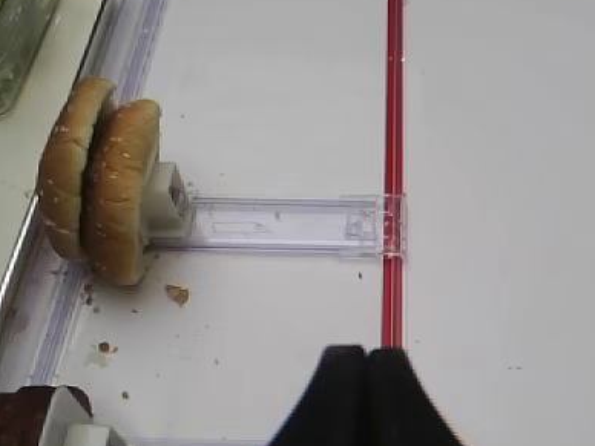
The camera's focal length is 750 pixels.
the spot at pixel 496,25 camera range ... 47.5 centimetres.
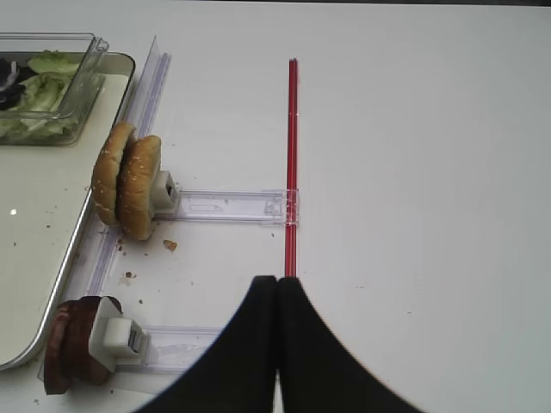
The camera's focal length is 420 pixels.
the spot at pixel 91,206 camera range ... 38.2 centimetres.
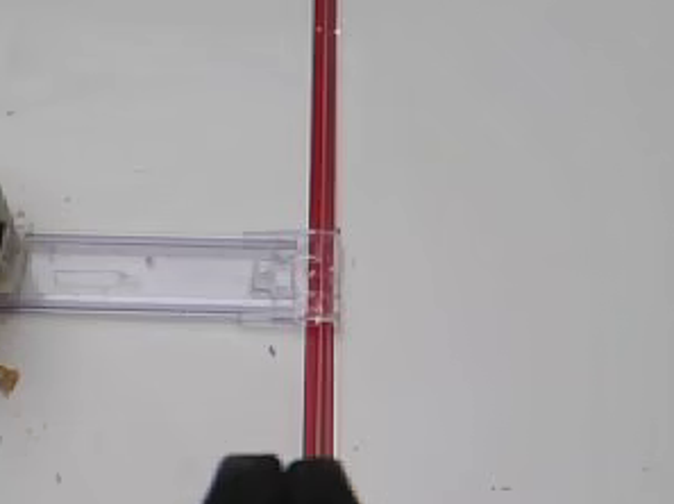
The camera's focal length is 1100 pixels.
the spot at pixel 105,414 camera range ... 36.3 centimetres.
